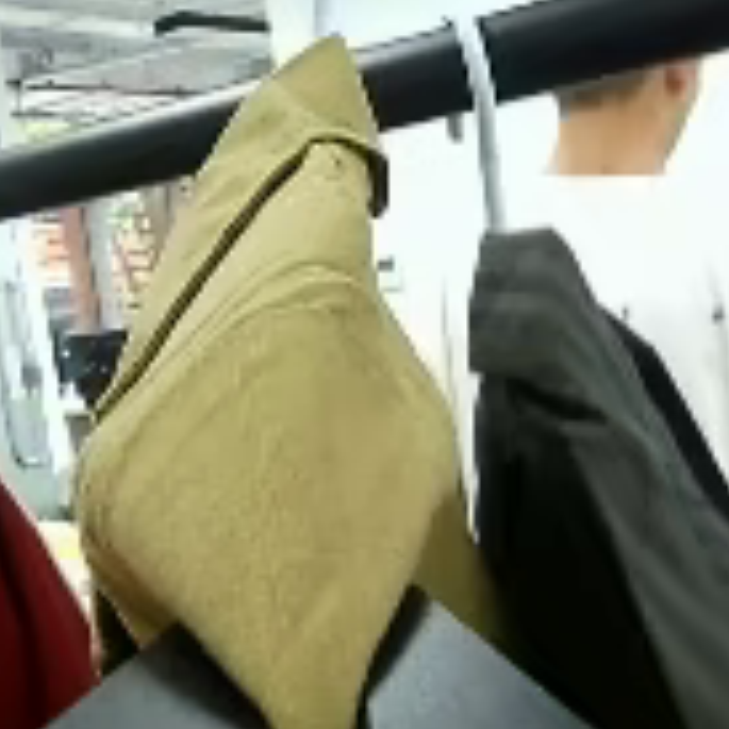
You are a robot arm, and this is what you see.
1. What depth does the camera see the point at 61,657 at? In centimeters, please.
93.3 cm
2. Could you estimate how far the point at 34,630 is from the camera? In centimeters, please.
92.4 cm
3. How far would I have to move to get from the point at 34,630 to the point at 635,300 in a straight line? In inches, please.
29.0 in
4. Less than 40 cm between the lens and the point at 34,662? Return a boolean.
false
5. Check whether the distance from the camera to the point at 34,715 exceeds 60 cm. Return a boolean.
true
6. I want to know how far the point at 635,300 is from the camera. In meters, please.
1.336 m
